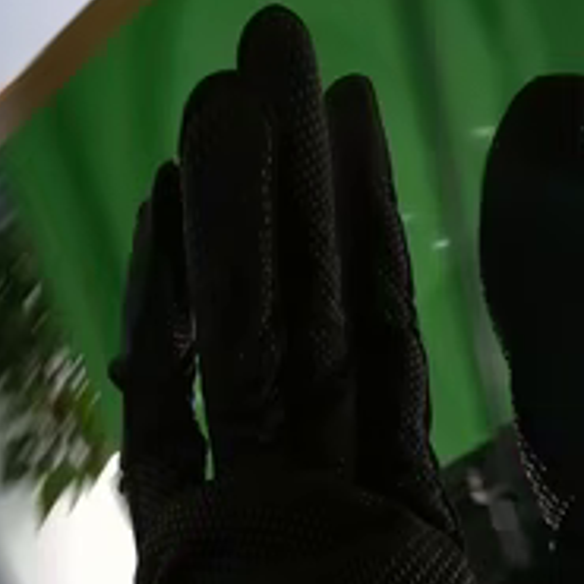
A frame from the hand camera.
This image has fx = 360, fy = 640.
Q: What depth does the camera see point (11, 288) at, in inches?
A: 89.4
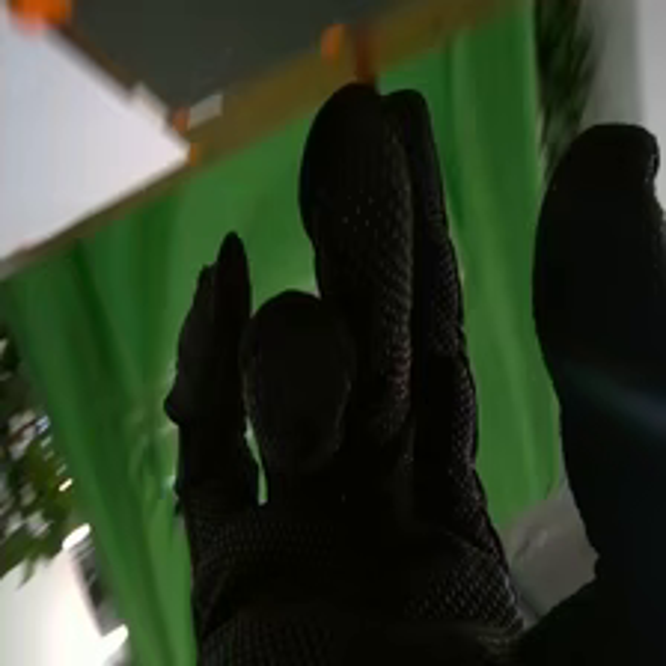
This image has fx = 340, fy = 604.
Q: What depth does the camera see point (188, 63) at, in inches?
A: 7.4
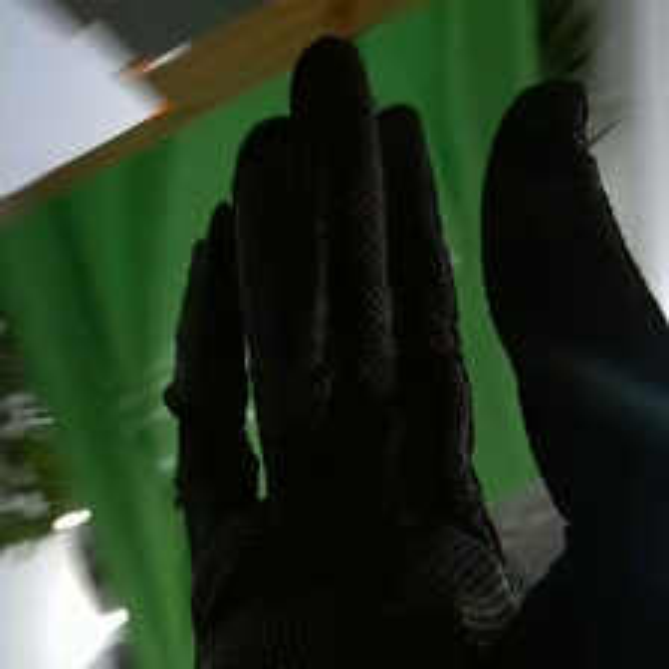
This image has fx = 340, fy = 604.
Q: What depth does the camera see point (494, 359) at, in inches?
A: 54.8
